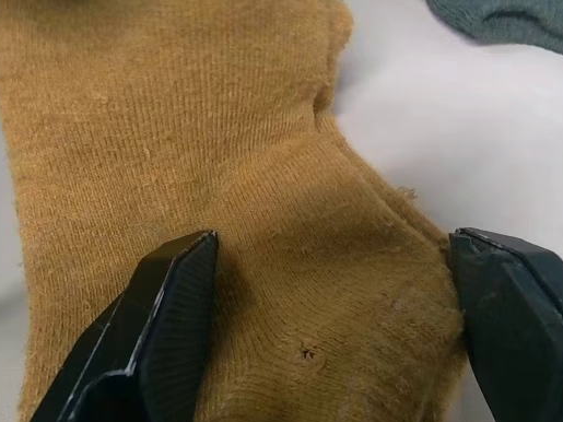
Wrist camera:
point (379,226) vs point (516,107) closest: Point (379,226)
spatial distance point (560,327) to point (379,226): 1.8 inches
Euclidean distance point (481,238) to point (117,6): 3.8 inches
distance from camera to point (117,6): 4.0 inches
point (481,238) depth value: 3.2 inches
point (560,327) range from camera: 2.4 inches
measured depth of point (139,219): 4.1 inches
